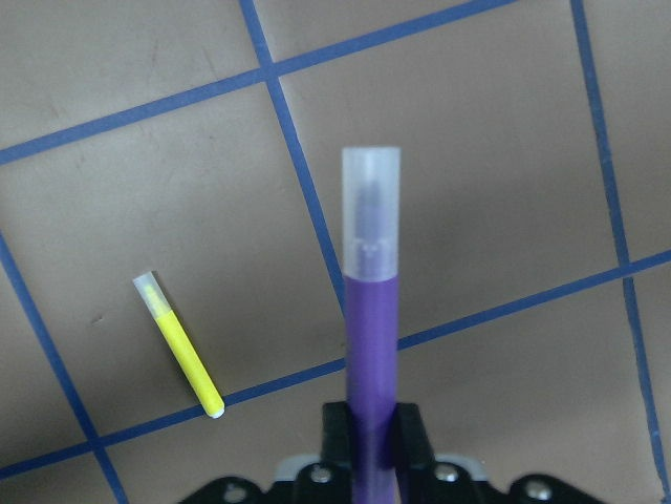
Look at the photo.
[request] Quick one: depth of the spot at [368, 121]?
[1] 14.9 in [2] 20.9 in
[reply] 1
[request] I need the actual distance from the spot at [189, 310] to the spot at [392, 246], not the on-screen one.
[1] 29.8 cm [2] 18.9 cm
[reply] 1
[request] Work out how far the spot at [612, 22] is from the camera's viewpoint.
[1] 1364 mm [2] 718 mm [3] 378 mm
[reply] 3
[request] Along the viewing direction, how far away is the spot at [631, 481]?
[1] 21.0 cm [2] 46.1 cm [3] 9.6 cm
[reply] 2
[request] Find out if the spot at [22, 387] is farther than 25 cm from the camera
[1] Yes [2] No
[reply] 1
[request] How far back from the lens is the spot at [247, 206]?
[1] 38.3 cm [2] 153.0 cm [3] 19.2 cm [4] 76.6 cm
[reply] 1
